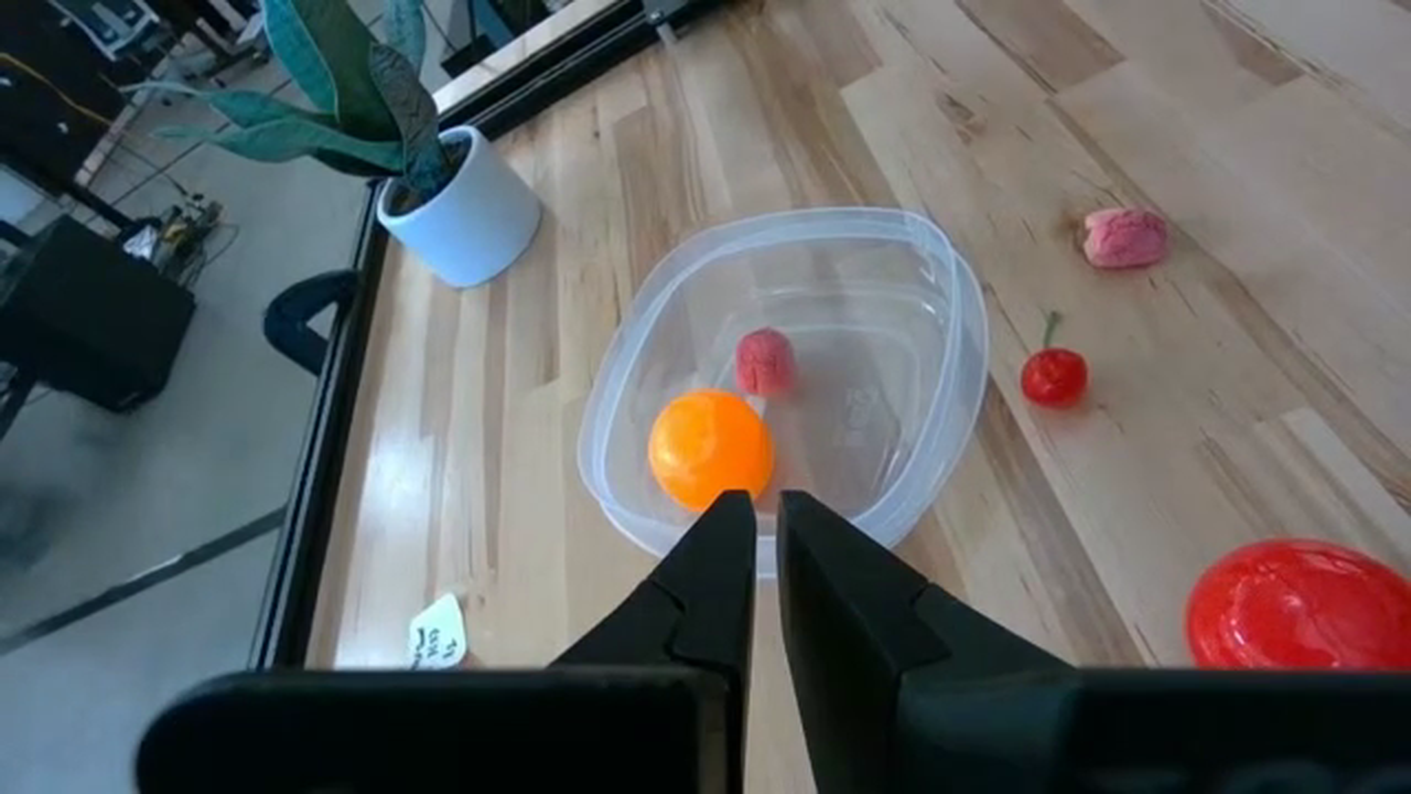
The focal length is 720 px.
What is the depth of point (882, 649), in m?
0.062
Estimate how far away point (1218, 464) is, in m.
0.241
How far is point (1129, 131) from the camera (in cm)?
33.1
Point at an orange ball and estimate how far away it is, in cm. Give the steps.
Location: (711, 448)
Endpoints: (648, 460), (769, 436)
Size in the image = √((769 − 648)² + (460 − 436)²) = 123 px
Physical size ≈ 5.3 cm
Depth = focal length × physical size / size in the image = 720 × 5.3 / 123 = 31.0 cm
